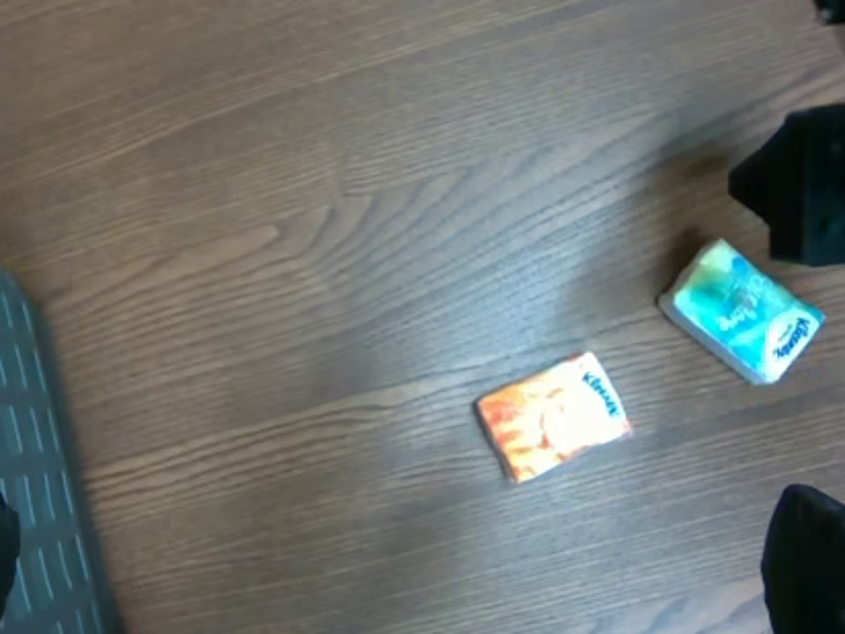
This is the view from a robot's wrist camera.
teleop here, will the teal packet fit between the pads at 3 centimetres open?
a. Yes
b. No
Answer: b
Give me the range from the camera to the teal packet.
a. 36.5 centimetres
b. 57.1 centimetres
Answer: a
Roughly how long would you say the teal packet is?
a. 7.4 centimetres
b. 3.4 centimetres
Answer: a
